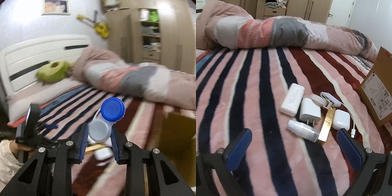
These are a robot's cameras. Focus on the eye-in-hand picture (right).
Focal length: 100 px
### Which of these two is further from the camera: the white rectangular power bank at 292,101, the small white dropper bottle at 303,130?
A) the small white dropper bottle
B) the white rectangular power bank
B

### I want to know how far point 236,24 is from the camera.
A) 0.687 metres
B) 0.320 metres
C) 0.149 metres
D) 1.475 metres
B

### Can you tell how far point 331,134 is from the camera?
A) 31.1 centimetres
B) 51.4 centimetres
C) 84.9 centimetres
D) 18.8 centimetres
D

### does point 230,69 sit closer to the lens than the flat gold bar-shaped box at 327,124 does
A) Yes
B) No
B

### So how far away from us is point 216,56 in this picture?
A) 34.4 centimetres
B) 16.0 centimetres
A

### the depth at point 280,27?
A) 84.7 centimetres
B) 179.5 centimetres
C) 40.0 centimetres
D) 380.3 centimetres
C

